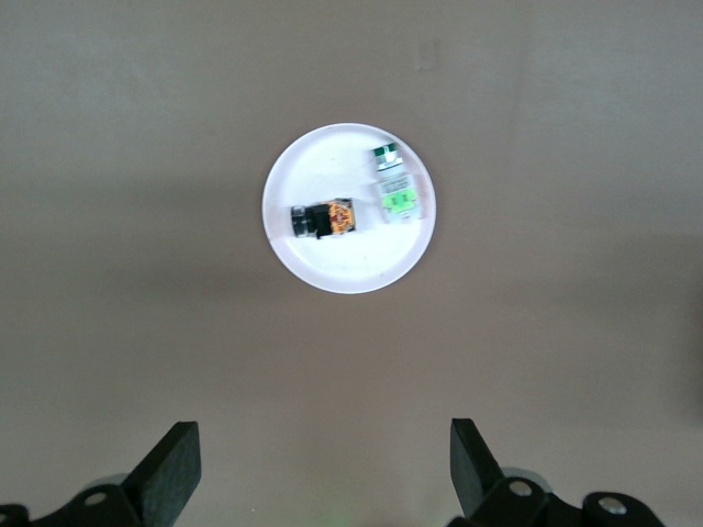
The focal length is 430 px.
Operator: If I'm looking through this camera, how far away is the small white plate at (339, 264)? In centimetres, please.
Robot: 49.1
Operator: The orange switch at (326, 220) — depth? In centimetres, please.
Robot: 44.8
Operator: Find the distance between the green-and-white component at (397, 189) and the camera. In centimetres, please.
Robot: 43.6
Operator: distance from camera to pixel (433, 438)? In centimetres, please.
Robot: 56.5
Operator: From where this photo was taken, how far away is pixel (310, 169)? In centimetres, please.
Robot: 45.9
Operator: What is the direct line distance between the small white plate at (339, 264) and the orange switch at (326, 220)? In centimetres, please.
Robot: 6.4
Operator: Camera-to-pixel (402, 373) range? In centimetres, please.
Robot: 53.5
